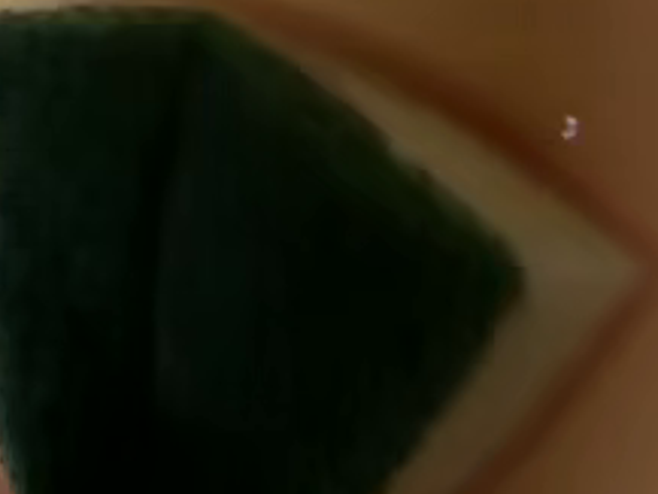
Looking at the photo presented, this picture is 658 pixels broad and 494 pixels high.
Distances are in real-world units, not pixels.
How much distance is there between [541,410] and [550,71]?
33 millimetres

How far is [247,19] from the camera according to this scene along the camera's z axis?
98 mm

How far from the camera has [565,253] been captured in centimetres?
9.9

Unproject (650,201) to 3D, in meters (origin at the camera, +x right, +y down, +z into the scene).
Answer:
(0.028, -0.004, 0.098)

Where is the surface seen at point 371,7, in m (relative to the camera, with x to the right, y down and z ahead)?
(0.004, -0.023, 0.098)

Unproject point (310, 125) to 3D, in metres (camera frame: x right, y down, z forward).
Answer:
(-0.002, -0.011, 0.094)

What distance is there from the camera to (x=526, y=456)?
10.4 centimetres

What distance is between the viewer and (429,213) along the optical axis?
0.096 m

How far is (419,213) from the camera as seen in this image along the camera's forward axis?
0.095m

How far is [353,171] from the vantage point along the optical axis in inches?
3.71

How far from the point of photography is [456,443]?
0.338ft

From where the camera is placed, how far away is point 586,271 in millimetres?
99

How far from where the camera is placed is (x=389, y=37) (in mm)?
99
